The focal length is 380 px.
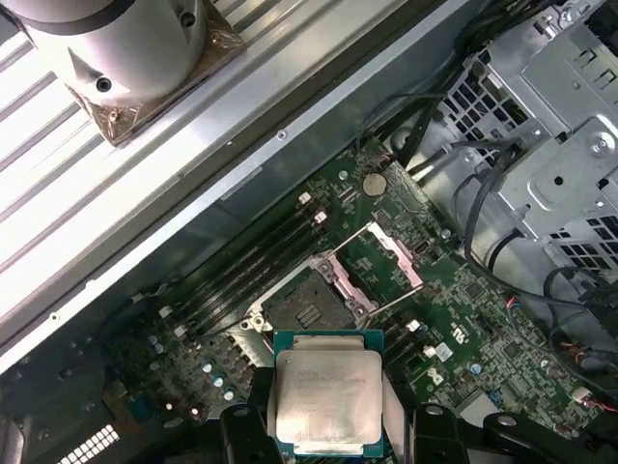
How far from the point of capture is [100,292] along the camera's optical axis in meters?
0.18

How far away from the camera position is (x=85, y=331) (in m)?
0.26

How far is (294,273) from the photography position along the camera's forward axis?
32.5cm

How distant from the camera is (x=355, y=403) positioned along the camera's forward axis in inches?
6.01

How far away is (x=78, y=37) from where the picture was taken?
27.4cm

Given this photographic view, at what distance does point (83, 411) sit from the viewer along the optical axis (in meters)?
0.25

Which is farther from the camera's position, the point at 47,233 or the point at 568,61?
the point at 47,233

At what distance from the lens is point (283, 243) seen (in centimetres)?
32.7

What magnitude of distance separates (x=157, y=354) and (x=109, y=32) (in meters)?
0.25

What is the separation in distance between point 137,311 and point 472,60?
32.0 cm

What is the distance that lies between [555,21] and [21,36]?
0.47 metres

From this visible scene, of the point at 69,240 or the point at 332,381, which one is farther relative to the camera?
the point at 69,240

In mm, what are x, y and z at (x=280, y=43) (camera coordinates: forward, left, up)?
(366, 25, 185)

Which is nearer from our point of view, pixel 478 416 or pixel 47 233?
pixel 478 416

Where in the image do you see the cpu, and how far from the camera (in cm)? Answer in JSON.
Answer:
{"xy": [327, 396], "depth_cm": 15.3}

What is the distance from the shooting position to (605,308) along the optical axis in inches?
10.04

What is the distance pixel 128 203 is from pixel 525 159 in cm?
33.0

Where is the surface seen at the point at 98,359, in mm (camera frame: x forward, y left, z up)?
(279, 153, -90)
